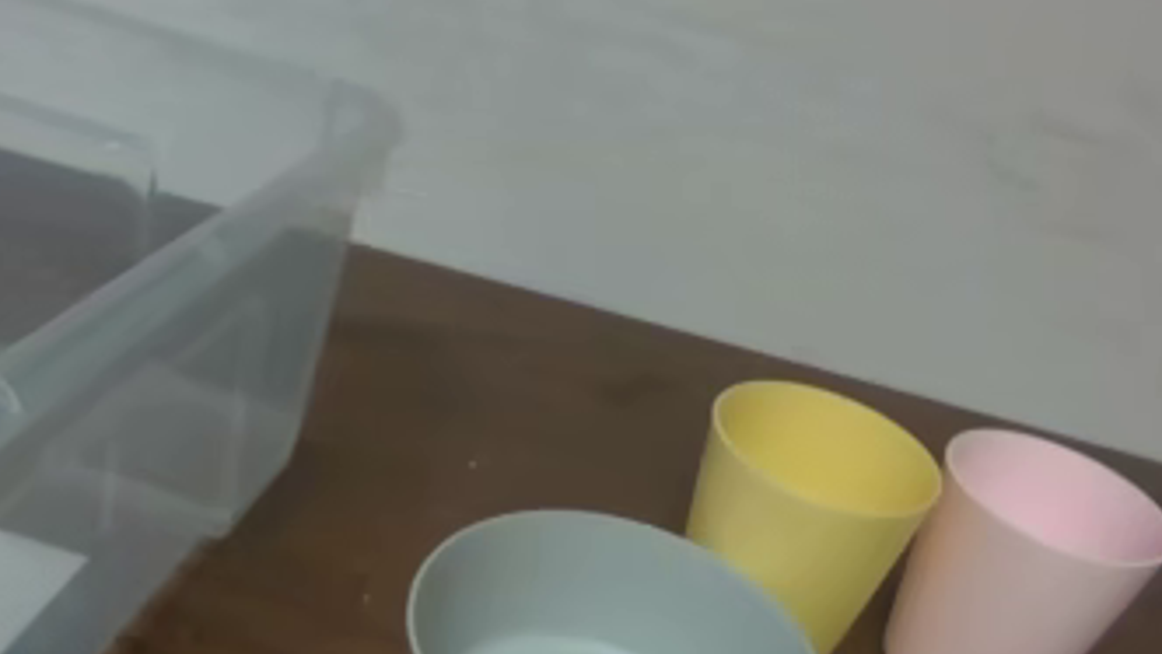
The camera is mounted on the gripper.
**Question:** Is the pink cup at column 1041, row 547 sitting left or right of the yellow cup at column 806, row 498 in the photo?
**Answer:** Right

**Question:** Looking at the gripper camera image, is the yellow cup at column 806, row 498 wider than 0.09m?
**Answer:** No

